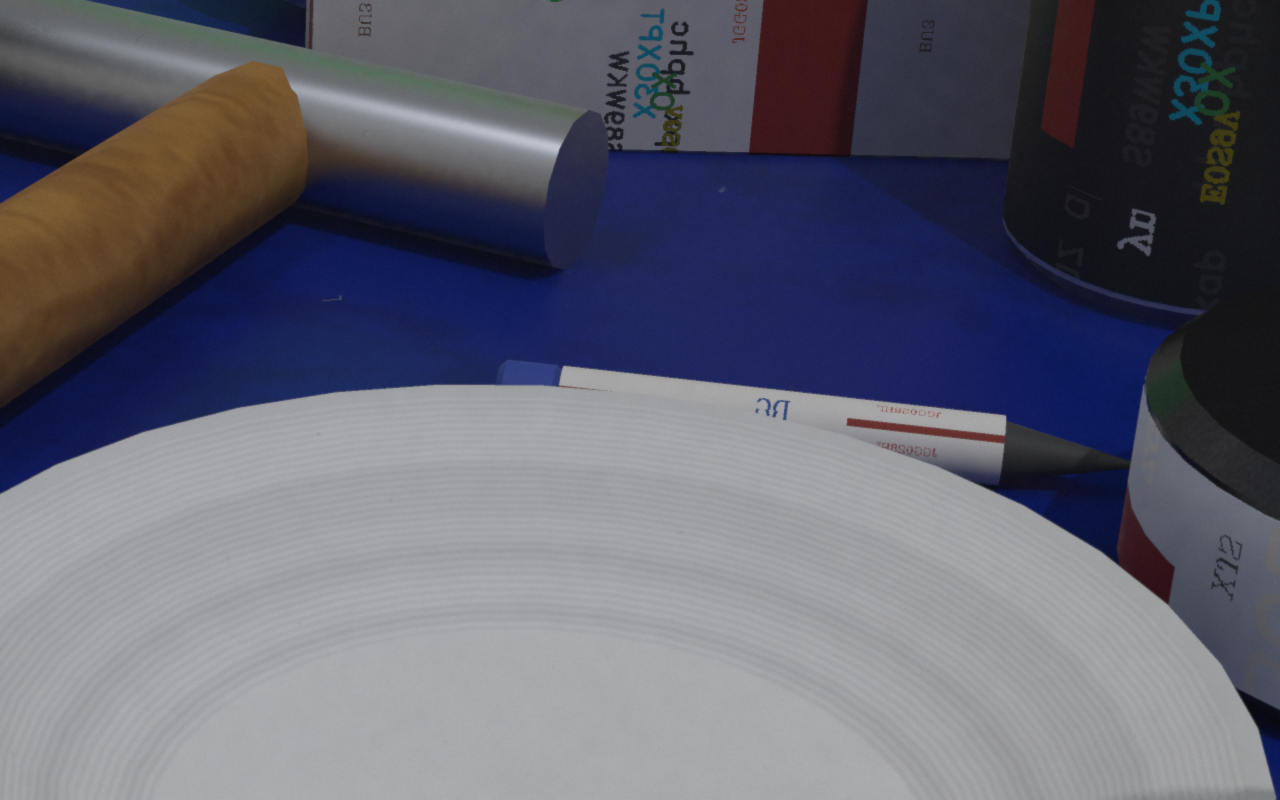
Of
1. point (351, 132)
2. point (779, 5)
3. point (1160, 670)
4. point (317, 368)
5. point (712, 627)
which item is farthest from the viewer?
point (779, 5)

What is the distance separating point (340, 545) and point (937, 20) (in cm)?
20.0

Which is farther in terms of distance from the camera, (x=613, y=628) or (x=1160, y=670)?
(x=613, y=628)

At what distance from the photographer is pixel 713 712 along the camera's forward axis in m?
0.38

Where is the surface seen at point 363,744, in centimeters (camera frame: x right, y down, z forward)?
(-3.3, 4.1, 36.7)

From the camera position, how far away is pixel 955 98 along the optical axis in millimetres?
558

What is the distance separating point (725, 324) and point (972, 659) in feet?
0.41

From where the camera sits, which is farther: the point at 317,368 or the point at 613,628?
the point at 317,368

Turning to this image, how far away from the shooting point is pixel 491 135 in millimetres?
495

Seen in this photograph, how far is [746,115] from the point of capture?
21.83 inches

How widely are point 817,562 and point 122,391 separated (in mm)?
118

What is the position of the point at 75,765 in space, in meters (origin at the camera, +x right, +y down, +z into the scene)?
(-0.065, 0.042, 0.351)

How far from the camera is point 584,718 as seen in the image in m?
0.38

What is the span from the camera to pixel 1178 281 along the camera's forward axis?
497 millimetres

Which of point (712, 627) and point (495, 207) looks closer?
point (712, 627)

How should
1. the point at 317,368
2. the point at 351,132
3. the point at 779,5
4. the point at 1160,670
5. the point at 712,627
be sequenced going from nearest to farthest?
the point at 1160,670 < the point at 712,627 < the point at 317,368 < the point at 351,132 < the point at 779,5

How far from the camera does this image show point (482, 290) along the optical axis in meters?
0.50

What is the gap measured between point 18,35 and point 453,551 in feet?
0.55

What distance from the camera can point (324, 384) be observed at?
18.20 inches

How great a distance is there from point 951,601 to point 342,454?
0.08 meters

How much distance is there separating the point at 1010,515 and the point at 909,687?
29mm

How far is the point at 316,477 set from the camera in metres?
0.40

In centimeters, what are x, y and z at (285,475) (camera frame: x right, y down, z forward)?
(-4.6, 1.0, 40.0)
